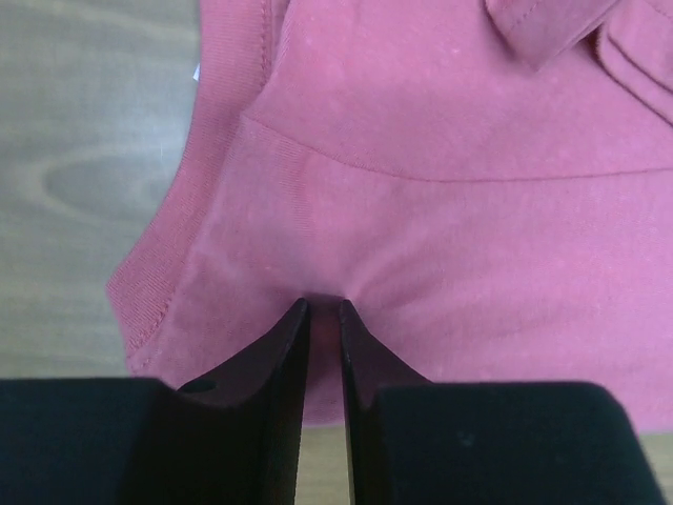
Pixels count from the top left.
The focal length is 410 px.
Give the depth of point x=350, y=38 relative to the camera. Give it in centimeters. Approx. 13.0 centimeters.
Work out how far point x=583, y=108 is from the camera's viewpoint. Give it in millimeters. Approx. 140 millimeters.
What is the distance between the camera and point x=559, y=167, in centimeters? Approx. 14.2 centimeters.
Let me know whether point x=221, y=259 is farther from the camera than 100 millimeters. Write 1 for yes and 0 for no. 1
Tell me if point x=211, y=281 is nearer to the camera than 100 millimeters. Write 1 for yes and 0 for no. 0
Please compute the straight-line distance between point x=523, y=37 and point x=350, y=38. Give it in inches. Approx. 2.1 inches.
